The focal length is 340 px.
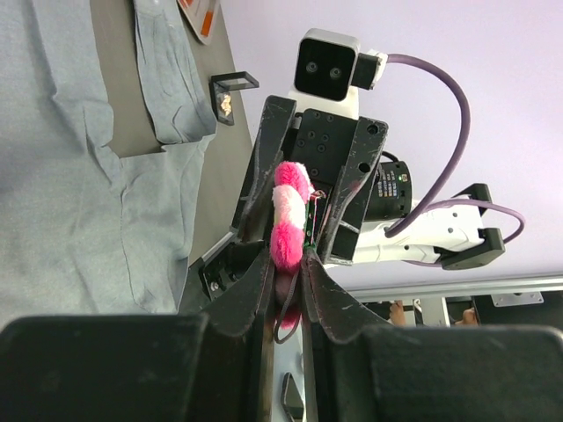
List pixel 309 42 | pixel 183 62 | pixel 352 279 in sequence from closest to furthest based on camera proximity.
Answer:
pixel 309 42
pixel 183 62
pixel 352 279

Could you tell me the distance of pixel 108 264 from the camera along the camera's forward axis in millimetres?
346

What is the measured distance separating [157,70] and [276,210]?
0.429 meters

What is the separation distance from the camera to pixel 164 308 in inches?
15.92

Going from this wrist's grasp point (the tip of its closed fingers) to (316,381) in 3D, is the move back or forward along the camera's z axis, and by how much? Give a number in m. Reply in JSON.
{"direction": "back", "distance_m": 0.086}

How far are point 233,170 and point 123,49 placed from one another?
1.025 ft

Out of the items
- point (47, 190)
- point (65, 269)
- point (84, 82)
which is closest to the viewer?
point (47, 190)

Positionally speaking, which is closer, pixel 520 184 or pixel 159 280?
pixel 159 280

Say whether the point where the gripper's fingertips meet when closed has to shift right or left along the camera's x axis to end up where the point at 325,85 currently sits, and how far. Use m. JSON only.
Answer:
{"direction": "right", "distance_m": 0.028}

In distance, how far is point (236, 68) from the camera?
0.781m

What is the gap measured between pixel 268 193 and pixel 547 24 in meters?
0.751

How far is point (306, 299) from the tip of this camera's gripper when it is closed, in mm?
61

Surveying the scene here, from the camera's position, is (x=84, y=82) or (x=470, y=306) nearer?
(x=84, y=82)

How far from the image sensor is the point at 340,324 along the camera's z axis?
71 millimetres

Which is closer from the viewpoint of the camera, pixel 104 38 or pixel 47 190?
pixel 47 190

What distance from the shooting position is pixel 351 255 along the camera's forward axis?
0.232 meters

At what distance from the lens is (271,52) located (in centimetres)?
75.8

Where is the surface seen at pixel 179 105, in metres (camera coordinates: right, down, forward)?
(-0.159, -0.160, 0.513)

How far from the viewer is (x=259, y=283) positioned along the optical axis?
0.335 ft

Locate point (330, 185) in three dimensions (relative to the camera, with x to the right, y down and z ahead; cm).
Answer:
(3.1, -1.8, 24.2)

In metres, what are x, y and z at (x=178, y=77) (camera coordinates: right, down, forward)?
(-0.162, -0.201, 0.513)

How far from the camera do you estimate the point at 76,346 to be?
33 millimetres

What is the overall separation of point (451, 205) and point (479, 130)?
0.388 meters

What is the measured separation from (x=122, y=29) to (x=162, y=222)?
9.56 inches

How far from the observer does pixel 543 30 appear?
25.40 inches

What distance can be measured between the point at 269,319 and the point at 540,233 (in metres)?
0.871

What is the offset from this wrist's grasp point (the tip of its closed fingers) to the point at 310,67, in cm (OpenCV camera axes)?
(1.7, -12.5, 10.3)
